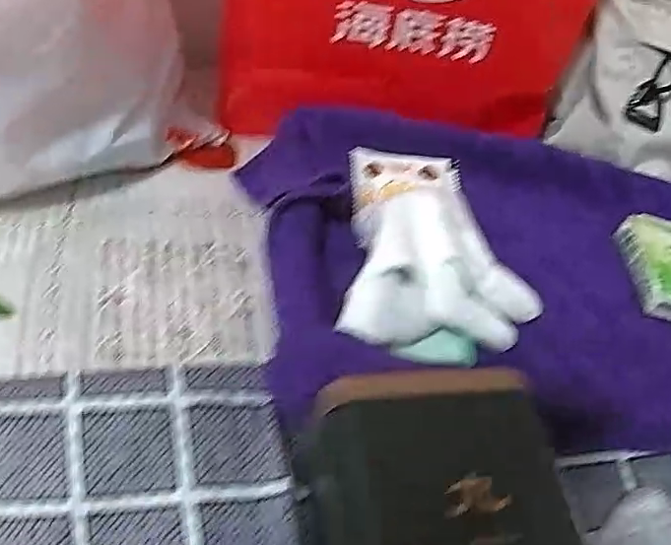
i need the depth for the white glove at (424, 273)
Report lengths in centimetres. ~26.2 centimetres
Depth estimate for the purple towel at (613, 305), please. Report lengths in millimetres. ~341 millimetres
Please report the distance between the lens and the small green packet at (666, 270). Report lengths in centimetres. ~33.7 centimetres
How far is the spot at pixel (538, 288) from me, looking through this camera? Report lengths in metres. ~0.334 metres
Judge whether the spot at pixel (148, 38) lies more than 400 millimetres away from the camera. no
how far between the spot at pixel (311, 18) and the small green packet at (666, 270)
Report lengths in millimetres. ~261 millimetres
